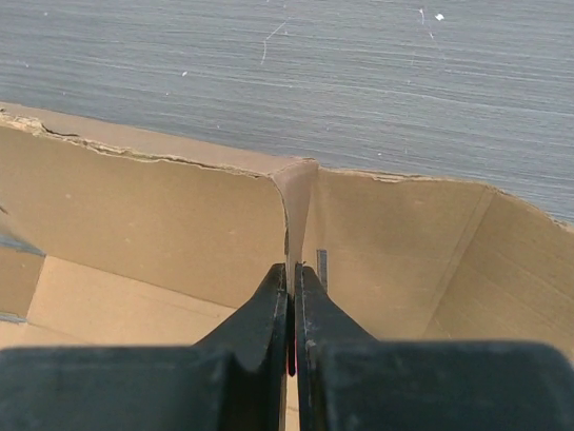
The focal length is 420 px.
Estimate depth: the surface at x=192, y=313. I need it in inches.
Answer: 13.2 inches
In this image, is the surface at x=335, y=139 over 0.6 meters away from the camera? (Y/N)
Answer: N
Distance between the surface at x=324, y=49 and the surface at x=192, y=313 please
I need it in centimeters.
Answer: 28.1 centimeters
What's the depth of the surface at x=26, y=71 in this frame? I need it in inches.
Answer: 17.9 inches
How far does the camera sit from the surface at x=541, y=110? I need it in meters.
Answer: 0.359 meters
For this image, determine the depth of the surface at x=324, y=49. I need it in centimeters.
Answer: 41.2 centimeters
